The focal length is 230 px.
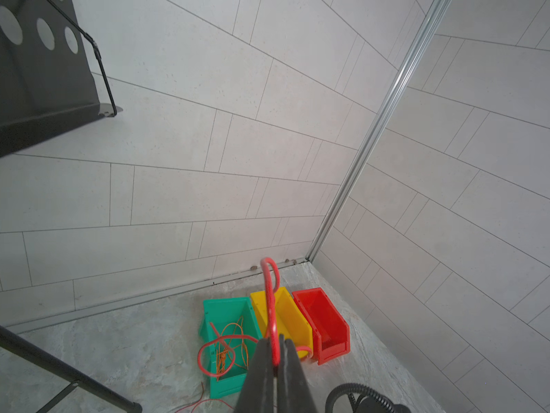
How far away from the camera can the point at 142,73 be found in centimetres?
37.8

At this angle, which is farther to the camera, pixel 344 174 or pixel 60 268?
pixel 344 174

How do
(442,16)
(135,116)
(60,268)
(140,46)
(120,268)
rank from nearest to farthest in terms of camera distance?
1. (140,46)
2. (135,116)
3. (60,268)
4. (120,268)
5. (442,16)

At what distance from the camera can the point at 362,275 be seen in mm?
830

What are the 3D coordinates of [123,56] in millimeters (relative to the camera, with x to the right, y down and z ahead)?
(-225, -208, 356)

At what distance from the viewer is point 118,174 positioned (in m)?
0.43

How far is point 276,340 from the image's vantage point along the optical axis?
85mm

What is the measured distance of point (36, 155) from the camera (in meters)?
0.36

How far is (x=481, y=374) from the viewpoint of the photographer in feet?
1.91

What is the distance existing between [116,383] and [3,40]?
1.632 ft

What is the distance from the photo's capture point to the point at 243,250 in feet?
2.43

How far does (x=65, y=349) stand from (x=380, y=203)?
87.1 centimetres

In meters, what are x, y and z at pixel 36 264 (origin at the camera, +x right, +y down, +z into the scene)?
(-0.447, 0.101, 0.433)

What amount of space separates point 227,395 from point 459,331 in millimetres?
632

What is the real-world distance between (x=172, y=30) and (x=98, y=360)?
0.56 meters

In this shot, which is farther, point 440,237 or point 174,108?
point 440,237

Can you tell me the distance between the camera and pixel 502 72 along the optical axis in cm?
55.9
